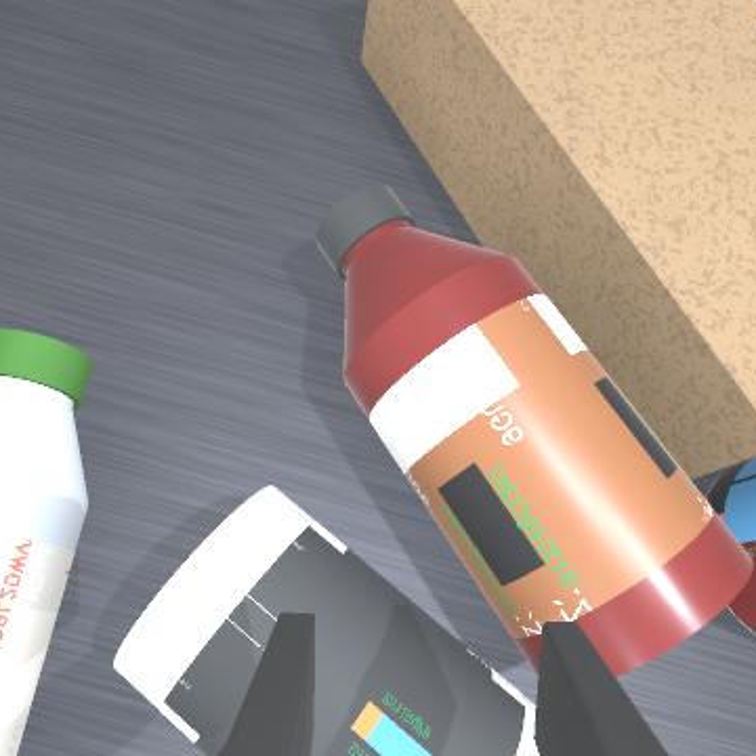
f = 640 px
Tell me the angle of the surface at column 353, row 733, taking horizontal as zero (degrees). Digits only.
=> 7
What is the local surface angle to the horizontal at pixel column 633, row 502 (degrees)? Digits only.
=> 2
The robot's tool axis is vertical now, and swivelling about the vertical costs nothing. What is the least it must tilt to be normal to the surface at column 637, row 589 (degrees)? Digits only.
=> 19
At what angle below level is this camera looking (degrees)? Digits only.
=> 68
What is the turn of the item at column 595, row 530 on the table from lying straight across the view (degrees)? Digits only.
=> 57
